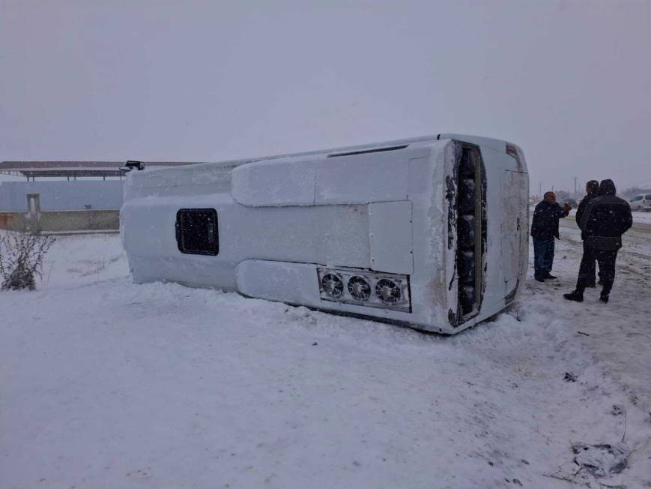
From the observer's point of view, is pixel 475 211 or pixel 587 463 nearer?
pixel 587 463

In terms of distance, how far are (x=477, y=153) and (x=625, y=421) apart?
2305 mm

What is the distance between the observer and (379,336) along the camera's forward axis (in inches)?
137

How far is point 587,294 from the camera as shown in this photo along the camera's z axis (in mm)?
5535

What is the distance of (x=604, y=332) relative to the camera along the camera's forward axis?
3838mm

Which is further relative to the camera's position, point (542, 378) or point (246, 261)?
point (246, 261)

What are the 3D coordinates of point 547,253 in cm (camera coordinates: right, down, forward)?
(391, 17, 668)

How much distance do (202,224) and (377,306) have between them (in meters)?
2.70

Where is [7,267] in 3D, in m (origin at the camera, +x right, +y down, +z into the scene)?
(-5.51, 0.40, 6.62)

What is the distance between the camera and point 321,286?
3.96 m

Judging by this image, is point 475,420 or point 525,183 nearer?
point 475,420

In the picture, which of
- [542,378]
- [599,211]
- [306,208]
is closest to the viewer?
[542,378]

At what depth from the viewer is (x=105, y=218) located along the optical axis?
21.4 meters

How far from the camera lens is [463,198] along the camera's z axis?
361 cm

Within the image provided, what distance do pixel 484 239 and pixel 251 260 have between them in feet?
8.38

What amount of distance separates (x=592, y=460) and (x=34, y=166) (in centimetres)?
4171

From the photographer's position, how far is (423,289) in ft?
10.7

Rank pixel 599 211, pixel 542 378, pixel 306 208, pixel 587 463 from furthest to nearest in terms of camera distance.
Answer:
1. pixel 599 211
2. pixel 306 208
3. pixel 542 378
4. pixel 587 463

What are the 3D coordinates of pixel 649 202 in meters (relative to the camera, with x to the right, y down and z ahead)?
(26.65, -3.41, 31.25)

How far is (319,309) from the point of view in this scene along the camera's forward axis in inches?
161

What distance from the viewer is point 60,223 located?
20.8 meters

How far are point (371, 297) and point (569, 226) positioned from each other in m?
19.1

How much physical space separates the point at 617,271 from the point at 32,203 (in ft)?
113
